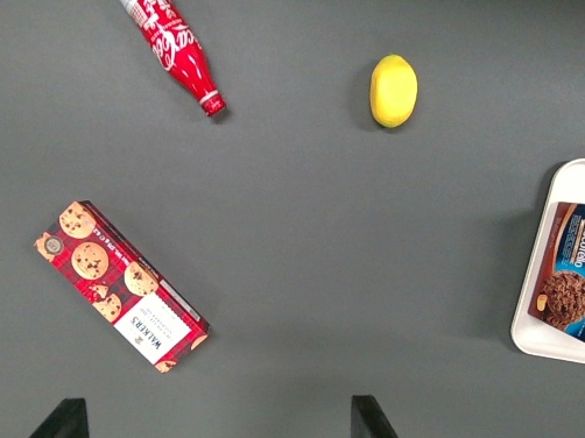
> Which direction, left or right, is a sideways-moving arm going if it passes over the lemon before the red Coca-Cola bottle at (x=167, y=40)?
left
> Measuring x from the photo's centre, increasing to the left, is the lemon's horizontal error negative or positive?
negative
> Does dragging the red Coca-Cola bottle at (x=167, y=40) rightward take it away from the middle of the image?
no
